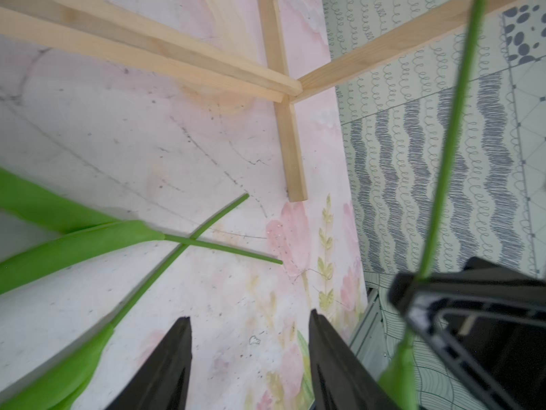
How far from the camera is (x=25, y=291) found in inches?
4.55

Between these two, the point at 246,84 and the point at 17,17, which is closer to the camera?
the point at 17,17

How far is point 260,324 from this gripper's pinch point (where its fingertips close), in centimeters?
18.4

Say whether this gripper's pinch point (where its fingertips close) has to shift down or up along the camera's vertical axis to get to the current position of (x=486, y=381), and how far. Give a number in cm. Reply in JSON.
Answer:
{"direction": "down", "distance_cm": 2.2}

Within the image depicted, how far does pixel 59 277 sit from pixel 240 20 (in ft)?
1.01

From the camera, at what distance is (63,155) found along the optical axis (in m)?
0.13

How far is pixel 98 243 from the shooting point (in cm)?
13.2

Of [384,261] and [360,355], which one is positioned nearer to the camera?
[360,355]

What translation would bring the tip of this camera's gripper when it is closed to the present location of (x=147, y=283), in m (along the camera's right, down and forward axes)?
(-0.085, 0.006, 0.068)

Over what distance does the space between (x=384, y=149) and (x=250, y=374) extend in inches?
19.59

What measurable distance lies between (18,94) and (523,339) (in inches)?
11.25

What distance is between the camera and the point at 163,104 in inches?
7.41

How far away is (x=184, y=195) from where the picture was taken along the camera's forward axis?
19.8cm

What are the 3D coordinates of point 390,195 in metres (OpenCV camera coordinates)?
(0.266, -0.021, 0.555)

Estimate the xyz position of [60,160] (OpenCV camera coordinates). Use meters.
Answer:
(-0.133, -0.026, 0.130)

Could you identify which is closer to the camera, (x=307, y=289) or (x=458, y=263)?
(x=307, y=289)

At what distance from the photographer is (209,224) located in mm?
213

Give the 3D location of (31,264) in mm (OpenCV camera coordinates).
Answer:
(-126, 29, 108)

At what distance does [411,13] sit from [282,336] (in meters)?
0.60

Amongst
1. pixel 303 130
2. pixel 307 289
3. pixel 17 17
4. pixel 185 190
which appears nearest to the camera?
pixel 17 17

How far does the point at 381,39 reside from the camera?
0.24 meters

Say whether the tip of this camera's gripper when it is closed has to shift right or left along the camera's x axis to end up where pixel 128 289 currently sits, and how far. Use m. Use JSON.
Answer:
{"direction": "left", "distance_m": 0.095}

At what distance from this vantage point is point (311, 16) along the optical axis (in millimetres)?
445

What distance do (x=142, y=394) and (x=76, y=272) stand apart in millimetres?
118

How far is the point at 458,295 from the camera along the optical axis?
10.8cm

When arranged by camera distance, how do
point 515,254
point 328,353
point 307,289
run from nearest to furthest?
point 328,353 → point 307,289 → point 515,254

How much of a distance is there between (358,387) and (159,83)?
0.22 m
